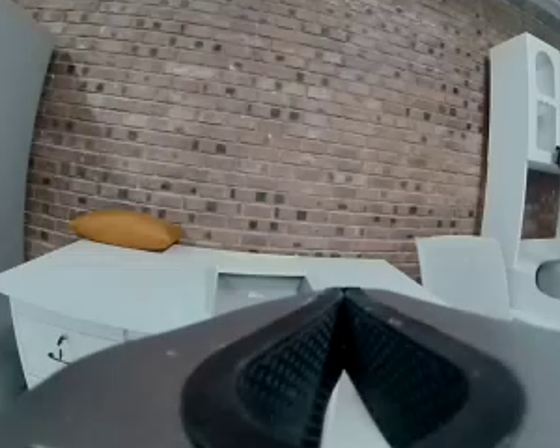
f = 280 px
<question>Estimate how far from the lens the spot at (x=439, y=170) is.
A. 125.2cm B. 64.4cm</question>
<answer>A</answer>
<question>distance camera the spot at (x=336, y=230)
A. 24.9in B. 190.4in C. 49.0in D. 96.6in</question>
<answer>C</answer>
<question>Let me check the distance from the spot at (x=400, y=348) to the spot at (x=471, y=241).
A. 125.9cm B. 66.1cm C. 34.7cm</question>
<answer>A</answer>
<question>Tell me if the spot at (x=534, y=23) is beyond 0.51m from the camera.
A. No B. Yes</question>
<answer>B</answer>
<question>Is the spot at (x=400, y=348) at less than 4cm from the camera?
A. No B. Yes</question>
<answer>A</answer>
